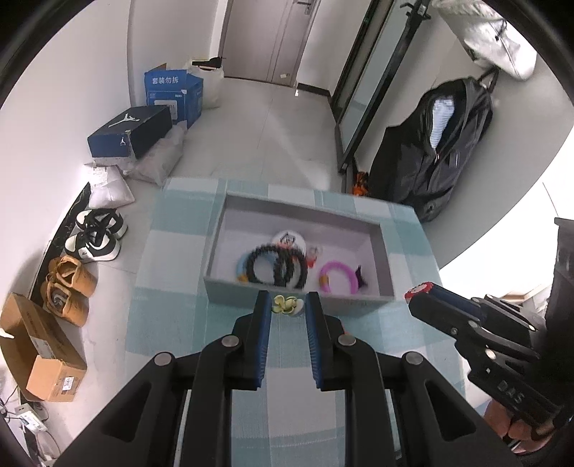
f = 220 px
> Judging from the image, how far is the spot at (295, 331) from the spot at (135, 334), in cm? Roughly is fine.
17 centimetres
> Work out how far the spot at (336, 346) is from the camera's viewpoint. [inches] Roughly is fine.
3 inches
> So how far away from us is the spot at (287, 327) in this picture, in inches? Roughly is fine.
9 inches
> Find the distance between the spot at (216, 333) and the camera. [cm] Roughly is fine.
20 centimetres
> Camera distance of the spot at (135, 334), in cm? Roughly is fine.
17 centimetres
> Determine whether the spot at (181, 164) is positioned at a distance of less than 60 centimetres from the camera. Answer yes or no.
No
